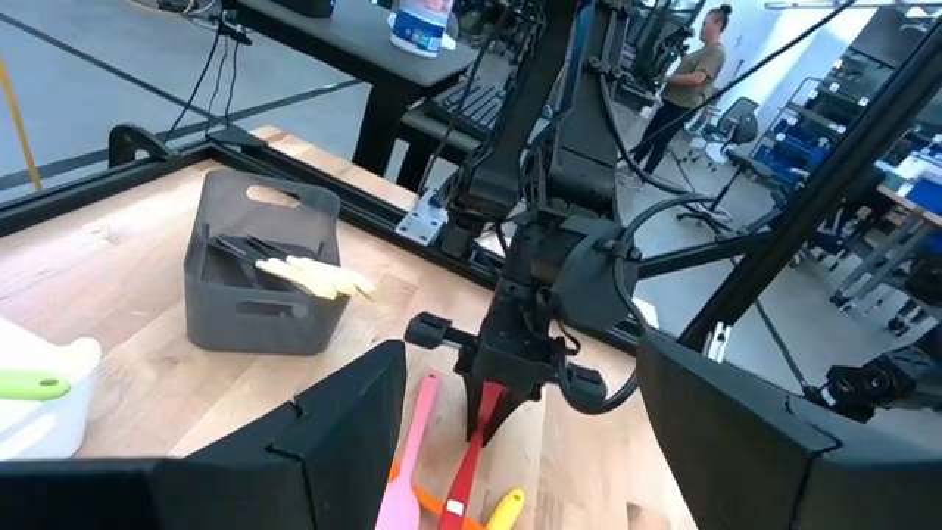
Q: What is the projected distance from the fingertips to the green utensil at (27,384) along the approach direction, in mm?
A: 114 millimetres
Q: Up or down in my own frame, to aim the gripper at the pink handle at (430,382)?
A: down
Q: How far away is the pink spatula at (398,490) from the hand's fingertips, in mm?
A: 294 millimetres
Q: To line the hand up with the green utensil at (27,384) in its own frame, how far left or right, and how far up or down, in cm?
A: left by 24.4 centimetres, then down by 8.5 centimetres
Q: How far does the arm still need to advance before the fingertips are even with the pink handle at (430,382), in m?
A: 0.309 metres
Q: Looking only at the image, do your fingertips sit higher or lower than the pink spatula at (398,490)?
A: higher
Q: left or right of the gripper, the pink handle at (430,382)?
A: left
